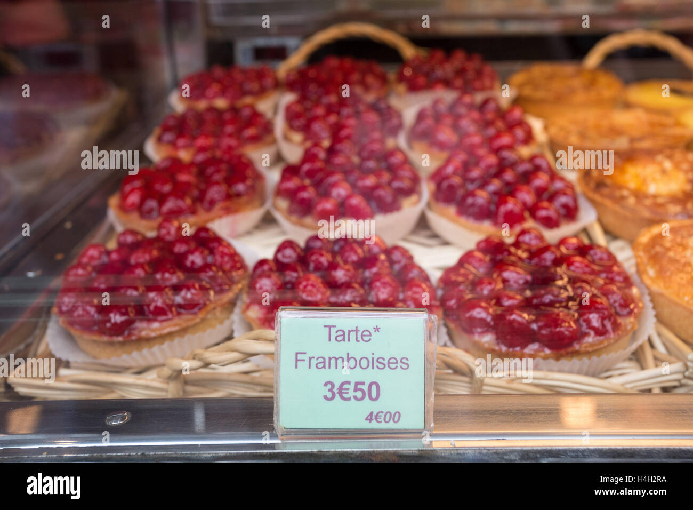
Measured from the camera, the farther of the golden pastry crust @ [556, 355] and the tart crust @ [190, 219] is the tart crust.
Based on the photo, the length of the tart crust @ [190, 219] is estimated at 9.5cm.
Comparing the real dimensions of the basket handle @ [346, 33] and the golden pastry crust @ [556, 355], the bigger is the basket handle.
